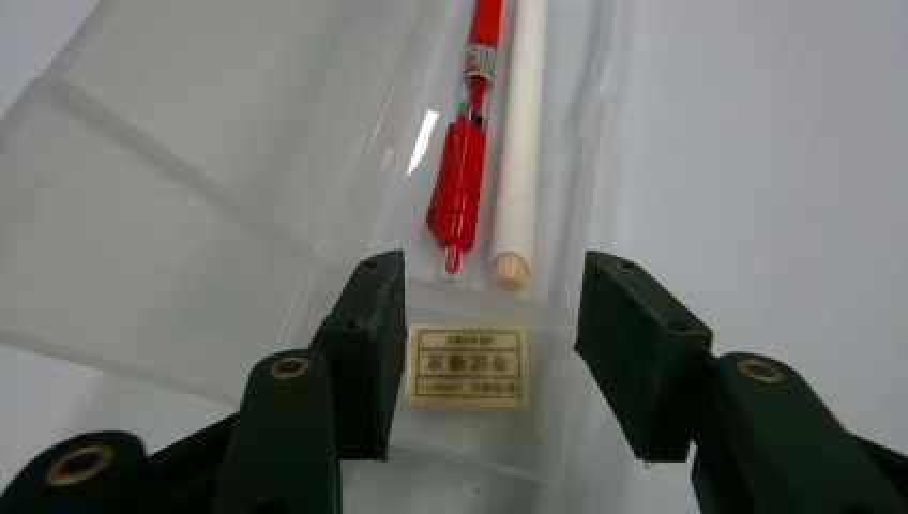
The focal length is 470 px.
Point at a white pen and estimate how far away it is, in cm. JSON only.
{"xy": [519, 140], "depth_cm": 15.6}
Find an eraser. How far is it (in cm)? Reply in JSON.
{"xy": [467, 365], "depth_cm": 12.4}
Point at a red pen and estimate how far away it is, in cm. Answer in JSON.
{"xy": [465, 161], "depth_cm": 15.5}
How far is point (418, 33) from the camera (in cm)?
19.3
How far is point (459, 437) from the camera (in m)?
0.128
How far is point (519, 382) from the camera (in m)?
0.121
